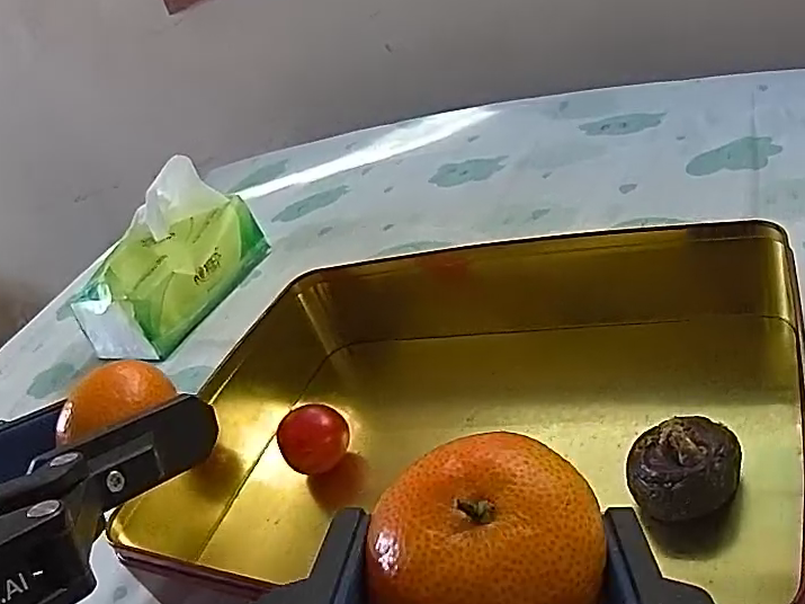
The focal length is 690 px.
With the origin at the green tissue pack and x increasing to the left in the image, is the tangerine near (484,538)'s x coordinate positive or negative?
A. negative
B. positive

A

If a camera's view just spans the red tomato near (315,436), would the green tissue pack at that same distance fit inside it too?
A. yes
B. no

B

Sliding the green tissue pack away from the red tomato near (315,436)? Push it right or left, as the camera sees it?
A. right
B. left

B

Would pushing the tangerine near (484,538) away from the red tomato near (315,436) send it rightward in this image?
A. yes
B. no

A

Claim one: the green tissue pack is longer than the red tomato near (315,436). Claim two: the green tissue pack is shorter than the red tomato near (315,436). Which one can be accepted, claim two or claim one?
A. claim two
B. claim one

B

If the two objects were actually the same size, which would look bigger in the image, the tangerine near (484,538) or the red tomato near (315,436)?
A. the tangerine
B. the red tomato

A

